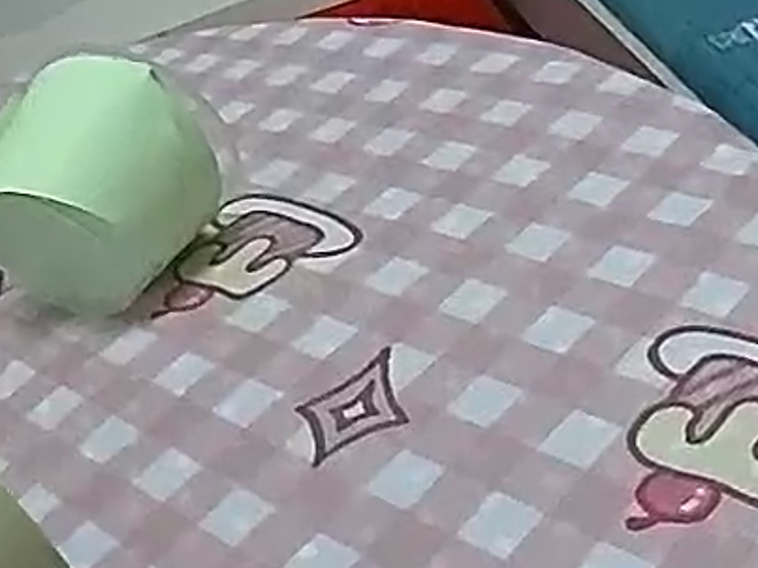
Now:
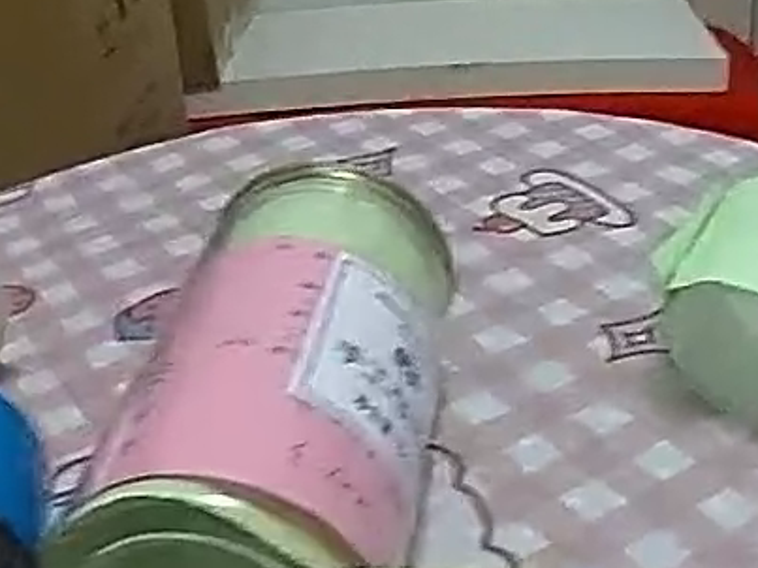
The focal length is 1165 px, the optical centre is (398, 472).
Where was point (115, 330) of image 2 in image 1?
out of view
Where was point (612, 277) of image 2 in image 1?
hidden
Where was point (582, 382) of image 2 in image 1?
out of view
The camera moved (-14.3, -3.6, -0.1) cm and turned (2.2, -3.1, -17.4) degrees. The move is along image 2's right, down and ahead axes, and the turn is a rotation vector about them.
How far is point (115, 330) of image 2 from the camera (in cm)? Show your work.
In image 1: out of view, so can't triangulate
Depth ≈ 36.7 cm
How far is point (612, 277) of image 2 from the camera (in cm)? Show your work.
In image 1: hidden, so can't triangulate
Depth ≈ 36.7 cm
